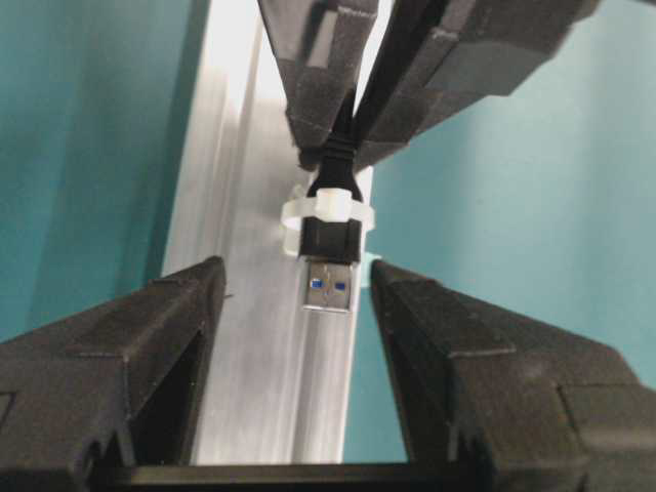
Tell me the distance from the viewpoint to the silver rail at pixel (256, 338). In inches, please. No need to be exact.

8

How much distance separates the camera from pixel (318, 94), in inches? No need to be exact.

5

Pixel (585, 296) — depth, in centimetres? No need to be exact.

23

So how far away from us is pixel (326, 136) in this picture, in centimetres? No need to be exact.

15

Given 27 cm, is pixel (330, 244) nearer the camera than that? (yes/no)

yes

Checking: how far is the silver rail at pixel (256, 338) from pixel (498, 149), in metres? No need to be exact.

0.12

